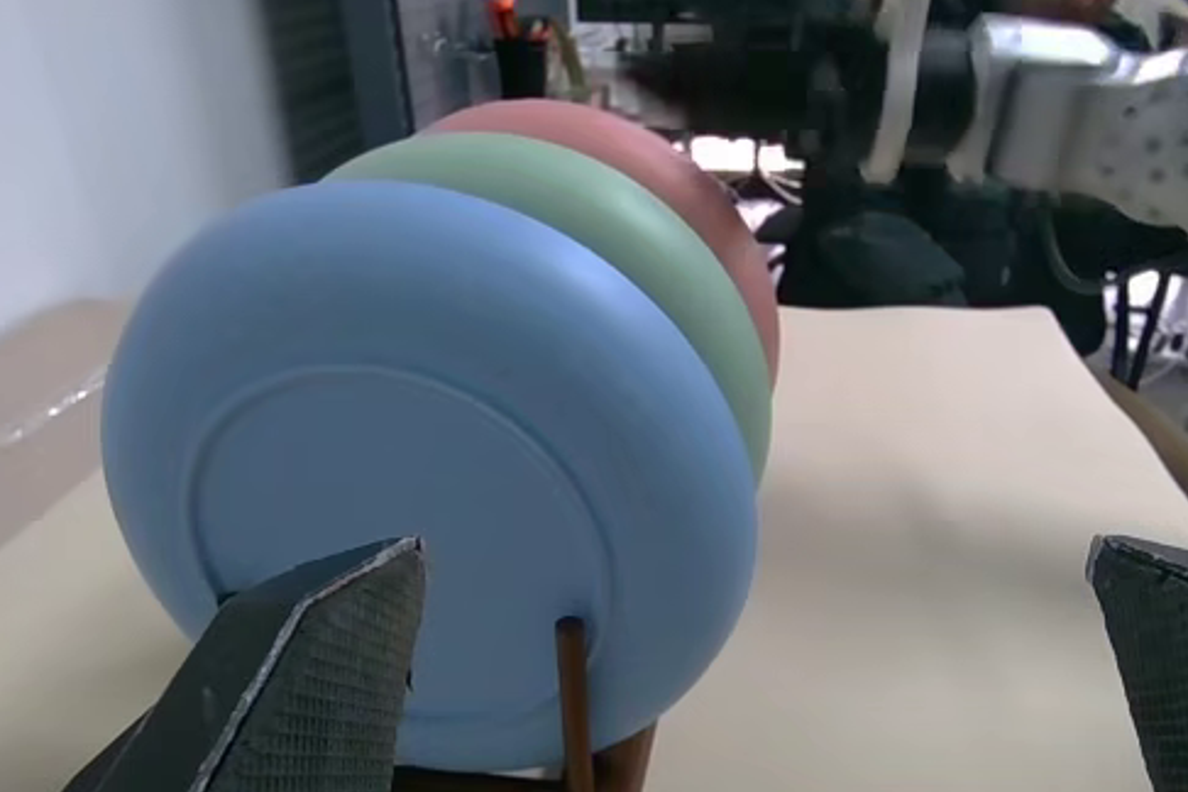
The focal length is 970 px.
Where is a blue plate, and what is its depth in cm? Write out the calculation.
Position in the image: (426, 468)
Opposite edges: (145, 296), (722, 641)
Size in pixels = sqrt((722 - 145)^2 + (641 - 296)^2) = 672 px
Physical size: about 17.6 cm
Distance = focal length * physical size / size in pixels = 970 * 17.6 / 672 = 25.4 cm
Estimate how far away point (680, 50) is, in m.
0.361
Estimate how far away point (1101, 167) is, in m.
0.365
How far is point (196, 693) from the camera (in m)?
0.066
